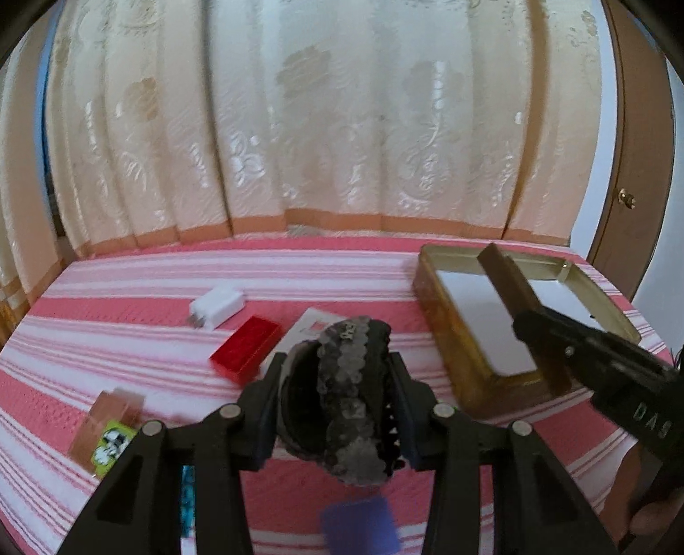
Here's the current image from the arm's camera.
Prompt: Report the point-to-point distance between the surface at (315, 118) and the surface at (322, 134). In meters, please.
Response: 0.027 m.

Prompt: the depth at the surface at (451, 395), in meters?
Response: 0.192 m.

Prompt: Can you tell how far the surface at (231, 302) is from the camera, in meters?
Response: 0.251 m.

